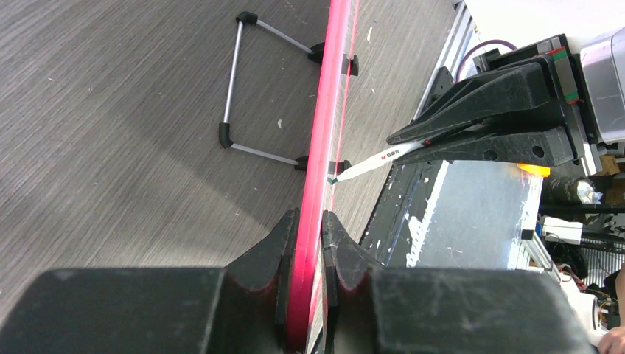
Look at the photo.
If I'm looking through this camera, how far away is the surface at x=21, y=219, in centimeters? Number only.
22.8
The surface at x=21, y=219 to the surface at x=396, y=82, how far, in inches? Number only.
19.5
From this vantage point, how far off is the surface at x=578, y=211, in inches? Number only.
110.4
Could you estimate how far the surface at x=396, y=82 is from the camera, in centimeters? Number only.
52.3
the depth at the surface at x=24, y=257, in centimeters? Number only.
22.8
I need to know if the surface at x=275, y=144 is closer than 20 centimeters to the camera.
no
